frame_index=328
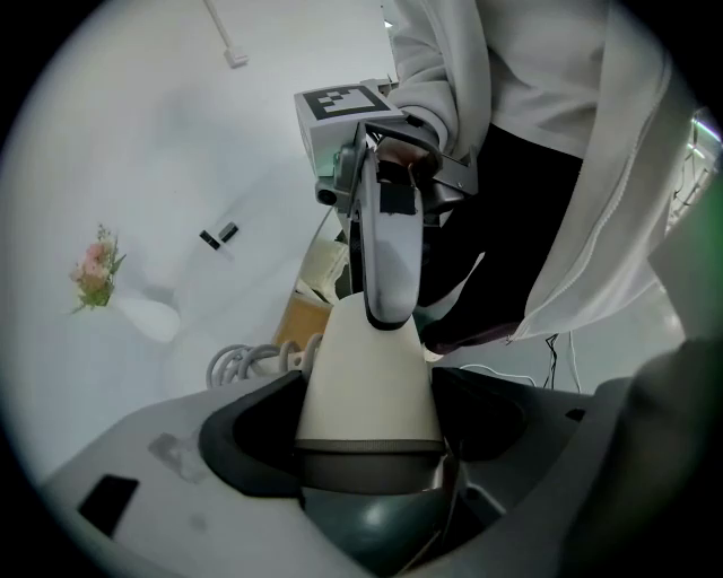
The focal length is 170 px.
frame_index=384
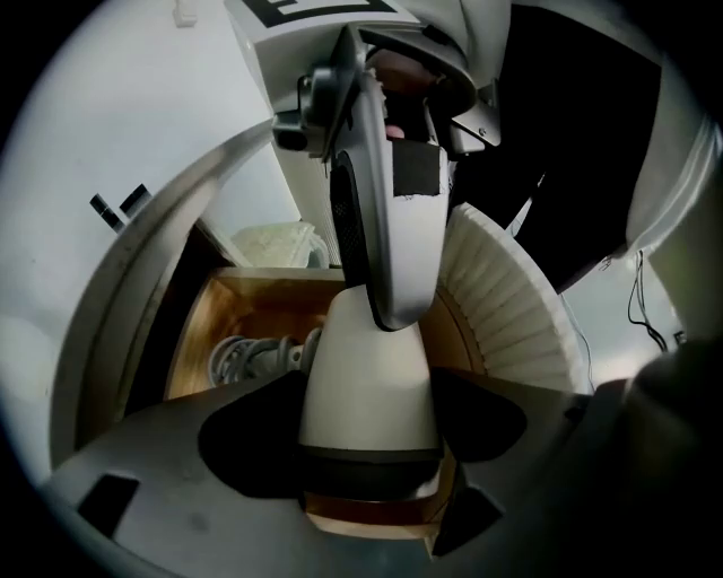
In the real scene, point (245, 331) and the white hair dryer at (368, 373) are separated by 235mm, point to point.
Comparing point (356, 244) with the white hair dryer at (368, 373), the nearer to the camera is the white hair dryer at (368, 373).
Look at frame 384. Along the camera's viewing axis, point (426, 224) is 52mm out.
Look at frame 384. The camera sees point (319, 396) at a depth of 65mm.
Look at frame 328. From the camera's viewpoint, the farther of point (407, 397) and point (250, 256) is point (250, 256).
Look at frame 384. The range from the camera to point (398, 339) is 84mm.
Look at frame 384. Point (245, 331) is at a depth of 220mm.
